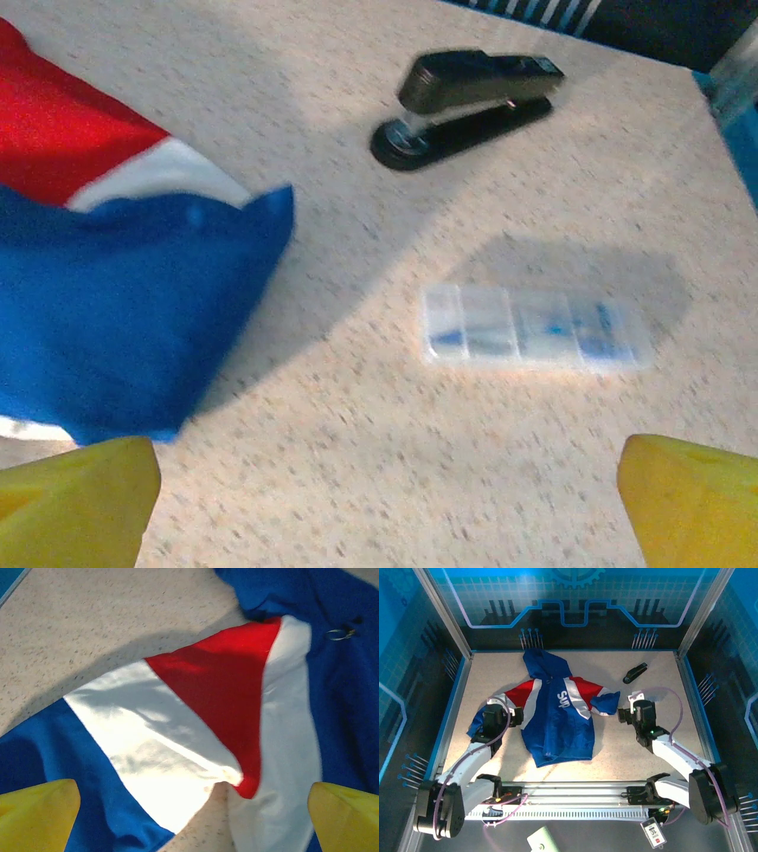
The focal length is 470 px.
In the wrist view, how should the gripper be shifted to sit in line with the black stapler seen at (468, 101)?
Roughly 2.0 inches to the right and 2.0 inches up.
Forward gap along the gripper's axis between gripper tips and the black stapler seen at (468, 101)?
9.1 inches or so.
